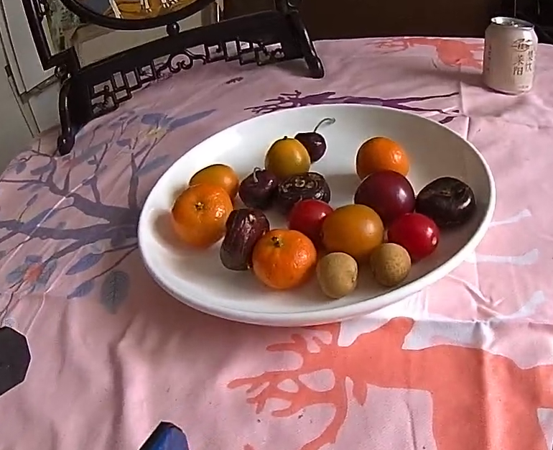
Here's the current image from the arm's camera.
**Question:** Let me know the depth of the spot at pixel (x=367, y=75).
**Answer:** 56.3 centimeters.

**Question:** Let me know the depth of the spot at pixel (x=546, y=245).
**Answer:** 25.8 centimeters.

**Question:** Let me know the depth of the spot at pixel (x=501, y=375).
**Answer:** 19.6 centimeters.

